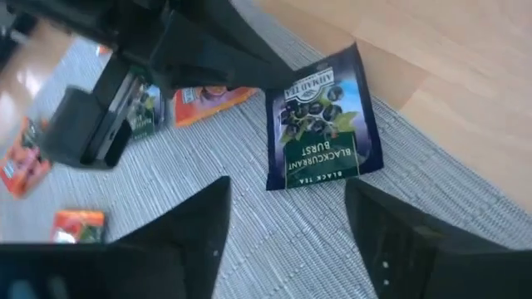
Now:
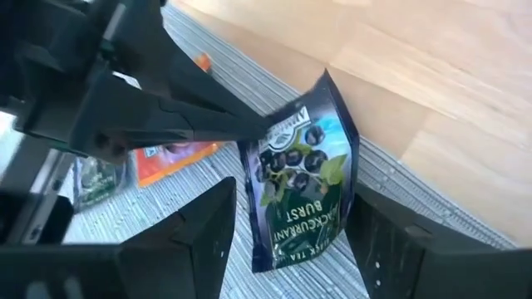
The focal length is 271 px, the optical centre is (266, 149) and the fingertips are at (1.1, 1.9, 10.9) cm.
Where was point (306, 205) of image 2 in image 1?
[318, 144]
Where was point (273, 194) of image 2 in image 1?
[293, 134]
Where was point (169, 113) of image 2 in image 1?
[221, 55]
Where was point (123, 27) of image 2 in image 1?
out of view
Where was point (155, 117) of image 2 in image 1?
[211, 57]
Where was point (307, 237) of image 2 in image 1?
[316, 167]
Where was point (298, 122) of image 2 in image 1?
[324, 82]
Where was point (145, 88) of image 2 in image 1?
[204, 31]
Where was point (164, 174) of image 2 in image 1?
[198, 118]
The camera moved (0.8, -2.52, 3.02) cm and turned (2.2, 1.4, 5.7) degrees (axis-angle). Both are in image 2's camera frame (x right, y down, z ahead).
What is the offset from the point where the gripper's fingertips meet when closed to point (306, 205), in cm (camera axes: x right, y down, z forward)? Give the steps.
In image 1: (318, 144)
Lens distortion: small
Without the rotation = (318, 144) rotated by (-2.2, -1.4, -5.7) degrees = (311, 150)
Disparity in y = 150 − 205 = -55 px
Pixels from centre = 150 − 149 = 1 px
Depth = (focal length × move down − pixels from centre × move ahead) / disparity = (271 × (-2.52) − 1 × 3.02) / (-55) = (-682.92 − 3.02) / (-55) = -685.94 / (-55) = 12.5 cm
Right of the camera = (x − centre x) × depth / focal length = (306 − 266) × 12.5 / 271 = 1.8 cm
Down from the camera = (y − centre y) × depth / focal length = (205 − 149) × 12.5 / 271 = 2.6 cm
From the fingertips = (right, down, depth) − fingertips = (1.8, 2.6, 12.5) − (1.1, 1.9, 10.9) = (0.7, 0.7, 1.6) cm
Between the fingers? maybe
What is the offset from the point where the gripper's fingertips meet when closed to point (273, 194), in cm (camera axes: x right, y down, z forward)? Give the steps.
In image 1: (293, 134)
Lens distortion: small
Without the rotation = (293, 134) rotated by (-2.2, -1.4, -5.7) degrees = (285, 142)
Disparity in y = 142 − 194 = -52 px
Pixels from centre = 142 − 149 = -7 px
Depth = (focal length × move down − pixels from centre × move ahead) / disparity = (271 × (-2.52) − (-7) × 3.02) / (-52) = (-682.92 − (-21.14)) / (-52) = -661.78 / (-52) = 12.7 cm
Right of the camera = (x − centre x) × depth / focal length = (273 − 266) × 12.7 / 271 = 0.3 cm
Down from the camera = (y − centre y) × depth / focal length = (194 − 149) × 12.7 / 271 = 2.1 cm
From the fingertips = (right, down, depth) − fingertips = (0.3, 2.1, 12.7) − (1.1, 1.9, 10.9) = (-0.8, 0.2, 1.8) cm
Between the fingers? no
